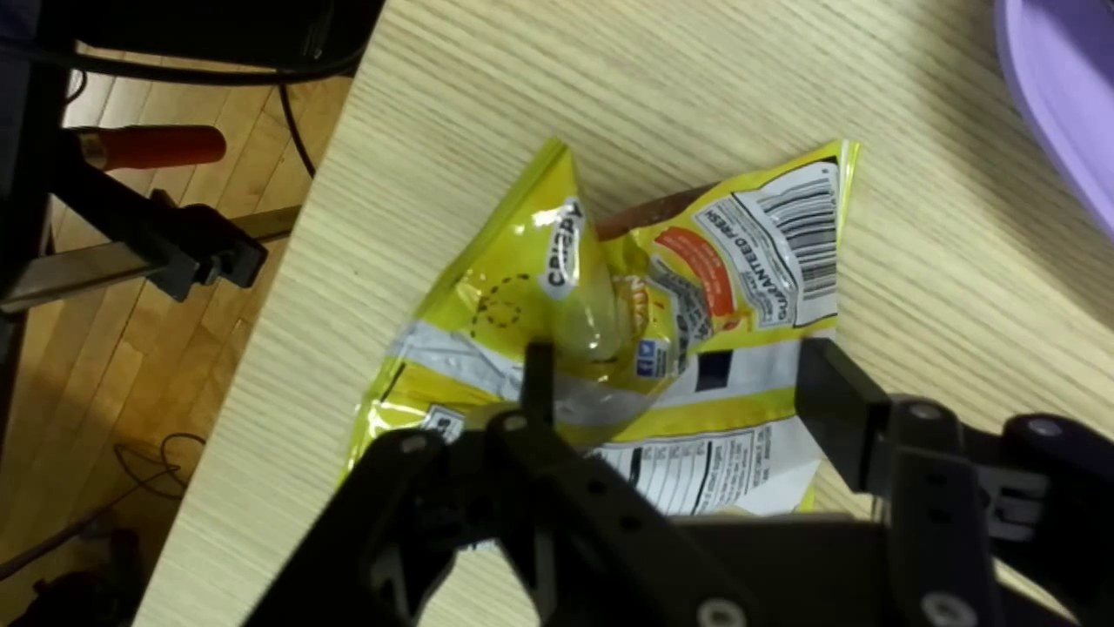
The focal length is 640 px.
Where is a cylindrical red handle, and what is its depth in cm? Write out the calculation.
Pixel: (166, 147)
Endpoints: (146, 126), (147, 169)
Span in pixels = sqrt((147 - 146)^2 + (169 - 126)^2) = 43 px
Actual span ≈ 2.2 cm
Depth = focal length * actual span / span in pixels = 640 * 2.2 / 43 = 32.7 cm
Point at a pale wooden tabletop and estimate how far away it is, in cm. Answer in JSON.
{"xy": [392, 200], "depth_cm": 22.0}
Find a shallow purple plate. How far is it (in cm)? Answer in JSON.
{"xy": [1075, 100], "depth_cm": 17.5}
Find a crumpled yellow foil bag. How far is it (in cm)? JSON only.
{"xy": [648, 357], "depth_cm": 15.9}
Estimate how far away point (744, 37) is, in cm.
18.7
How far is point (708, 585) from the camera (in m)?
0.072
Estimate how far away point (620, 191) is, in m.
0.206
